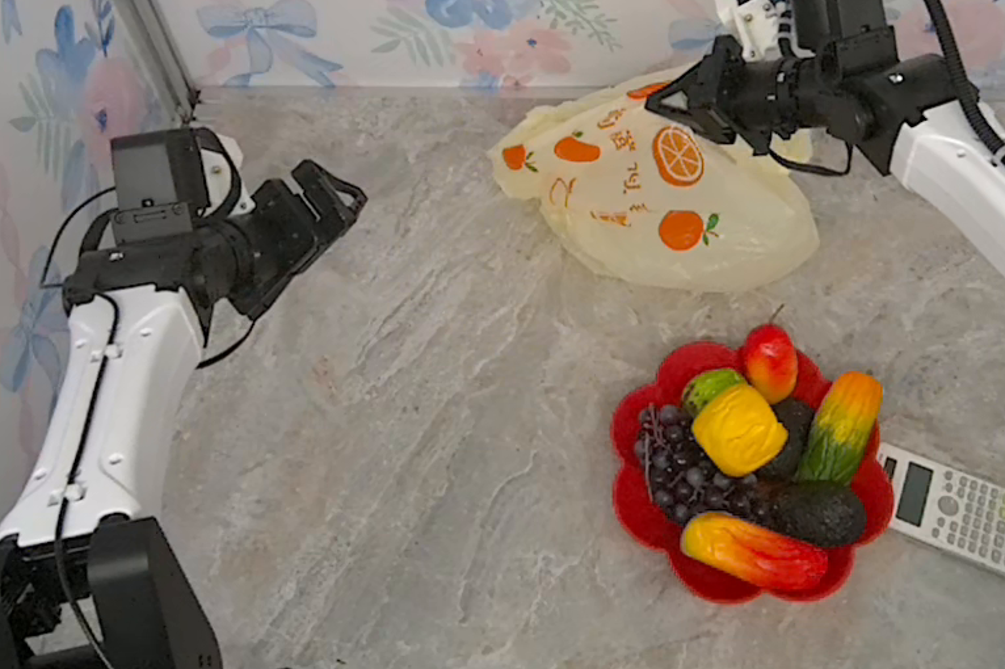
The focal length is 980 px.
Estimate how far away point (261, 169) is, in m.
1.168
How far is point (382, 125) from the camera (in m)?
1.216
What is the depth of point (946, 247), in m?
1.108
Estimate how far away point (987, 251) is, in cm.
62.3
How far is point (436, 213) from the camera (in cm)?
112.8
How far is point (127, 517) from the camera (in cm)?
44.7
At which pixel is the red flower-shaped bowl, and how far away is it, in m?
(635, 510), 0.866 m
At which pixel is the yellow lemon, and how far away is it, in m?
(740, 433), 0.833 m
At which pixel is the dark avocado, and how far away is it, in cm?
(825, 512), 82.9 cm
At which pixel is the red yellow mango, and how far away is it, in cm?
(739, 547), 81.0 cm
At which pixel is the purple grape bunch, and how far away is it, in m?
(678, 472), 0.883 m
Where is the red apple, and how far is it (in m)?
(772, 357), 0.917 m
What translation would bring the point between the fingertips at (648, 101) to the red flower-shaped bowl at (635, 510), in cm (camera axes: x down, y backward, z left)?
36.3, 1.4, 1.2
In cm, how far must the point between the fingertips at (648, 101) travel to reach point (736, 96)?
10.7
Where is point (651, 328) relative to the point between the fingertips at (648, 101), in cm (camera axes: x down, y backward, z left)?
22.5, -15.4, -1.1
